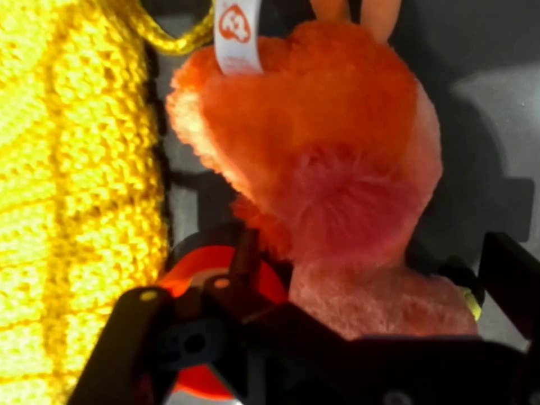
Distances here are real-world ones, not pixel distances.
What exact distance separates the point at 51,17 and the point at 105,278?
0.108 metres

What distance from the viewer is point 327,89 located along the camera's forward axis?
0.442 ft

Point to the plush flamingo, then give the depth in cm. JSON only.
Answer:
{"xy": [324, 118], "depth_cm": 13.4}

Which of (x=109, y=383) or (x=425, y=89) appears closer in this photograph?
(x=109, y=383)

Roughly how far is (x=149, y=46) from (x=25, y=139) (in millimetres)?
67

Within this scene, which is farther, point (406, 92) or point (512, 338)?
point (512, 338)

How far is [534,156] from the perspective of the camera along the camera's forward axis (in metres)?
0.185

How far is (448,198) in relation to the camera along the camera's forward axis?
192 mm

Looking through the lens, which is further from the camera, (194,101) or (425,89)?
(425,89)

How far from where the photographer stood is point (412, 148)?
14.0 cm

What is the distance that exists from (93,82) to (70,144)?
0.027m

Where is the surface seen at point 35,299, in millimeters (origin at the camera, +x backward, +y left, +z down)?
(-181, 99, 41)

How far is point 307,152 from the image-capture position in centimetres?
13.3

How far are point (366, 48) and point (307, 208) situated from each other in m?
0.059

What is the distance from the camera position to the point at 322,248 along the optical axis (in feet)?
0.463

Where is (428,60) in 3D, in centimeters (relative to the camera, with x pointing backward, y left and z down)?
(-18.5, -7.3, -6.5)

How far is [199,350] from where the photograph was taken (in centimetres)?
11.5

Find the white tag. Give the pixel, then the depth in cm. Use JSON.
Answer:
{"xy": [238, 34], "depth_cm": 12.8}

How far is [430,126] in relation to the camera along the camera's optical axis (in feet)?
0.483
